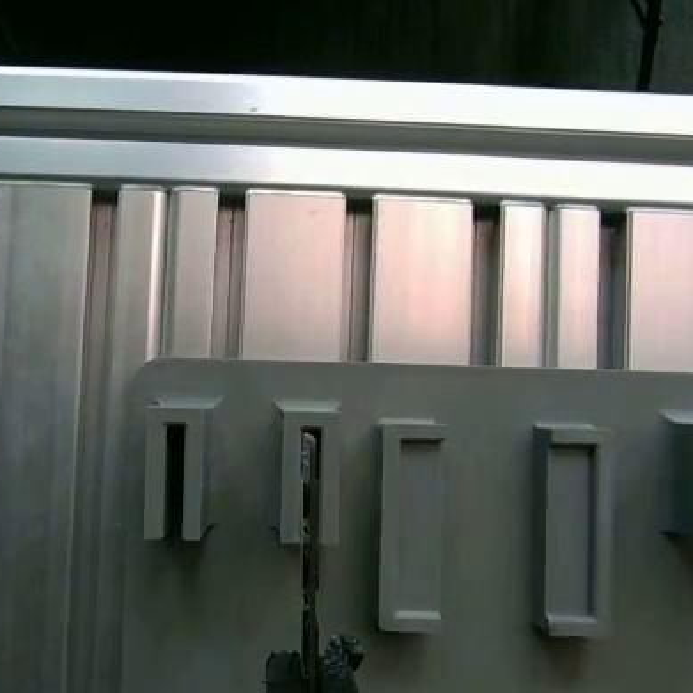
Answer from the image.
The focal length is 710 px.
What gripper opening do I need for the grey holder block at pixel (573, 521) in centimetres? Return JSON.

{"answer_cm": 2.1}

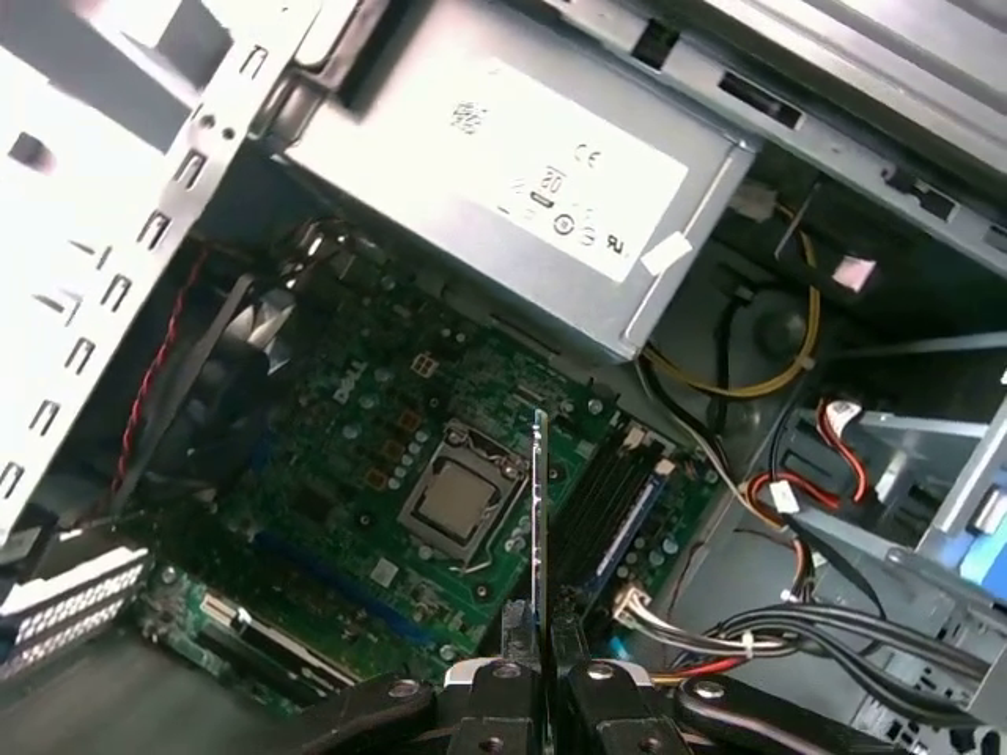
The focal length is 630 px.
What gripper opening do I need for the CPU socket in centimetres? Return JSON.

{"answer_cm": 4.9}

